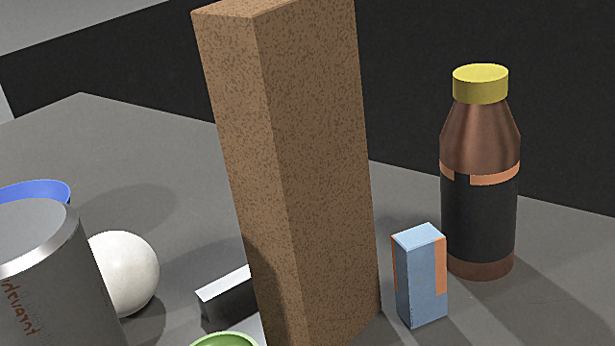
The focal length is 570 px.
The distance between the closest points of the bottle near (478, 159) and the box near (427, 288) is 27mm.
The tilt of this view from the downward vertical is 61 deg.
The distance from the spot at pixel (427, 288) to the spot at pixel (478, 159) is 79mm.
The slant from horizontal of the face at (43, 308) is 90 deg.
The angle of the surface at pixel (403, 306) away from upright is 0 deg.
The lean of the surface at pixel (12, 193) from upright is 22 deg.
